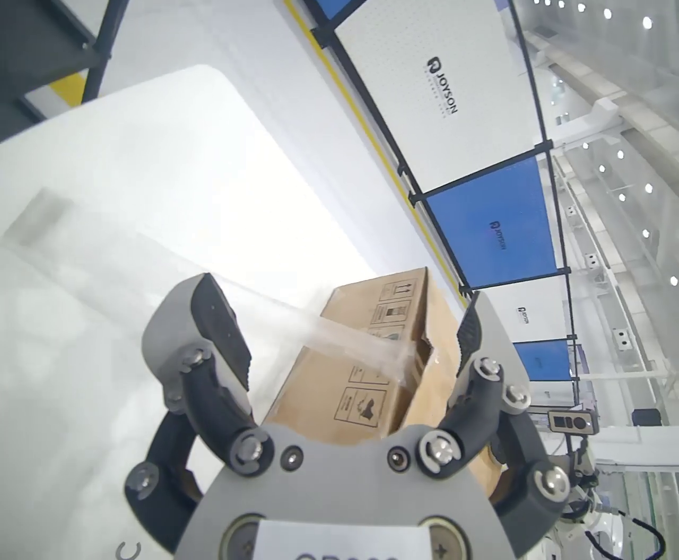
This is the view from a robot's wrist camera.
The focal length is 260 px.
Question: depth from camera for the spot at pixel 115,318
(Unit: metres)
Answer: It's roughly 0.204 m from the lens.

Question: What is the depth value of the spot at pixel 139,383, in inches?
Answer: Depth: 8.2 in.

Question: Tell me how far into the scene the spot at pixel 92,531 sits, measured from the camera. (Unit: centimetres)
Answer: Approximately 16.1 cm.

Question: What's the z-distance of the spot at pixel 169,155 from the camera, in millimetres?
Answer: The spot at pixel 169,155 sits about 261 mm away.

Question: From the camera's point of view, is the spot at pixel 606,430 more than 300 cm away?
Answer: yes

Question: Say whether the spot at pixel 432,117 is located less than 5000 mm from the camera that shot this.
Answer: yes

